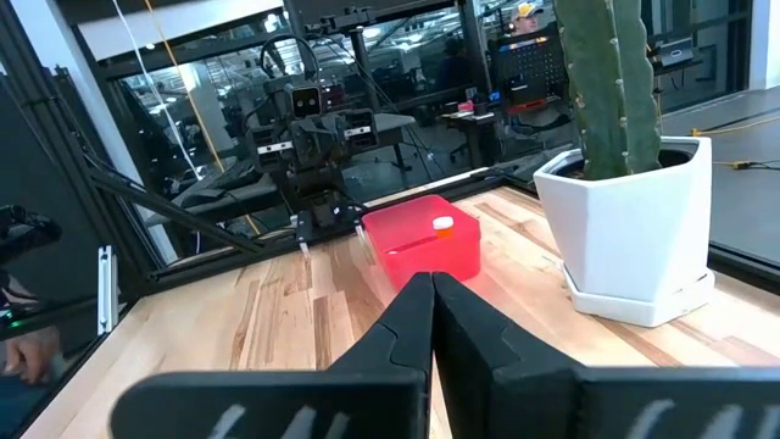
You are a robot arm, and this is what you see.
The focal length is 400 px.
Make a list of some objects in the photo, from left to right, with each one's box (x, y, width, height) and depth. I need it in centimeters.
- red plastic box: [362, 195, 119, 95]; 64.3 cm
- white plant pot: [534, 137, 180, 190]; 32.1 cm
- green cactus: [555, 0, 106, 180]; 31.2 cm

